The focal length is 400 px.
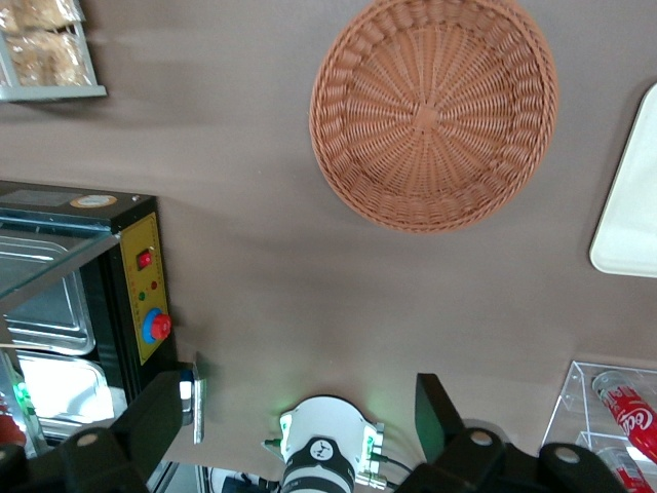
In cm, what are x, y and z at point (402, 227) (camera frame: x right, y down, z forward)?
(9.7, -3.3, 54.2)

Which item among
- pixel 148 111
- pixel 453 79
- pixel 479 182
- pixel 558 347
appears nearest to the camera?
pixel 453 79

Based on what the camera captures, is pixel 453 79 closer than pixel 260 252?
Yes

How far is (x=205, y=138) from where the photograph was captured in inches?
23.11

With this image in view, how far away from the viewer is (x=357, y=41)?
473 millimetres

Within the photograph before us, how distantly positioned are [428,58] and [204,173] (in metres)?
0.36

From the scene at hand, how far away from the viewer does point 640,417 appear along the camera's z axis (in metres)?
0.56

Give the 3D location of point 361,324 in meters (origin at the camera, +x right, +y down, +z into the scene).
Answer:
(0.052, 0.123, 0.680)

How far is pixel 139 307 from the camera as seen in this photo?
60.9 centimetres

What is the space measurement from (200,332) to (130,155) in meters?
0.33

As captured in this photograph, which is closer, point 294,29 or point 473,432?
point 473,432

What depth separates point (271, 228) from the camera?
2.072 ft

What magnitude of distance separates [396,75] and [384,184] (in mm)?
142

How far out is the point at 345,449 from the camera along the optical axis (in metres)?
0.66

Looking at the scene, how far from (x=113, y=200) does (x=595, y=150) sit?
0.68 meters

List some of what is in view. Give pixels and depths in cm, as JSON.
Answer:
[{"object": "tray", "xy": [631, 227], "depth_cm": 55.3}]

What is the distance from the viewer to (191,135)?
588 mm

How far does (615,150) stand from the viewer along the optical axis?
0.52 metres
